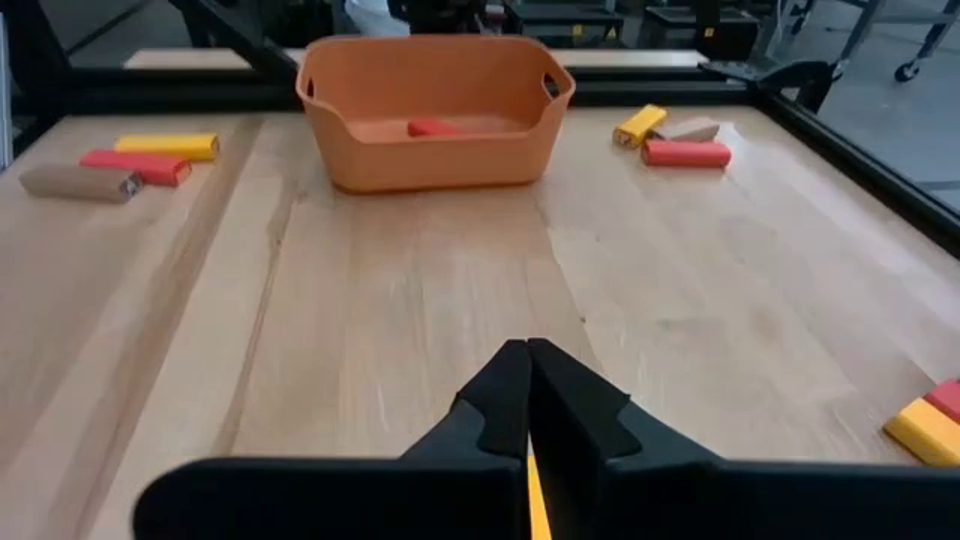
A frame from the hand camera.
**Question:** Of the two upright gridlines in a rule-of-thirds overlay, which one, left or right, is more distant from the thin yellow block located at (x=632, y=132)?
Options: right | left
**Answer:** left

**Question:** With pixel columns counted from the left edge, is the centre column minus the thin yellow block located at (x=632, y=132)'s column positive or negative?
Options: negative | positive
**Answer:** negative

